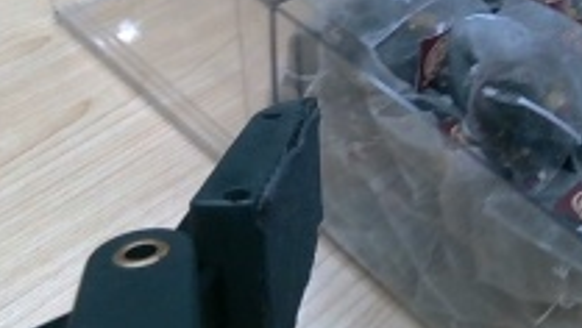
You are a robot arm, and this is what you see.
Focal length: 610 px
Which lies at the greater depth: pixel <243, 234> or pixel <4, 143>?
Options: pixel <243, 234> | pixel <4, 143>
Answer: pixel <4, 143>
How much distance separates the camera from pixel <263, 65>?
Options: 20.7 cm | 10.3 cm | 5.1 cm | 41.7 cm
Answer: 20.7 cm
Give the depth of pixel <499, 293> relative to the camera.
Options: 66.0 cm | 27.7 cm | 18.0 cm | 42.8 cm
Answer: 18.0 cm
Let me check the distance from pixel <4, 143> to pixel <263, 65>.
Options: 1.7 cm | 14.7 cm | 3.5 cm | 7.1 cm
Answer: 14.7 cm
